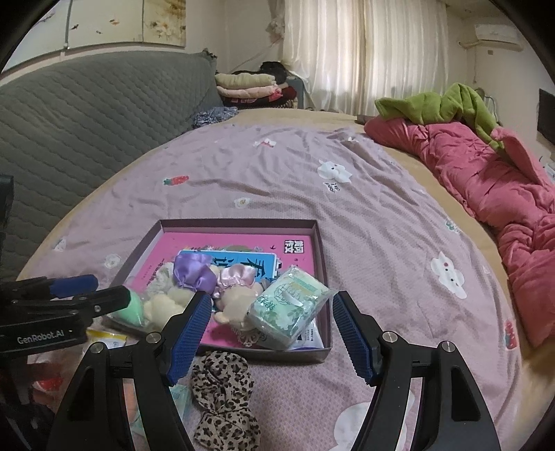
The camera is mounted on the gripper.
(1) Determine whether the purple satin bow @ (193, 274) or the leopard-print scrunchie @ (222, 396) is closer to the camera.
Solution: the leopard-print scrunchie
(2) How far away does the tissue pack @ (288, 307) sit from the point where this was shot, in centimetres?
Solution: approx. 19.1 centimetres
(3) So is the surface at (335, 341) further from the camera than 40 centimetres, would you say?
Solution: no
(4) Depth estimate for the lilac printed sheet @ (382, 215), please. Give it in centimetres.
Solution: approx. 39.7 centimetres
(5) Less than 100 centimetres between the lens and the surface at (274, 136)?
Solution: yes
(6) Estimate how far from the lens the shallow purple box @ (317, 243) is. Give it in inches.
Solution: approx. 13.0 inches
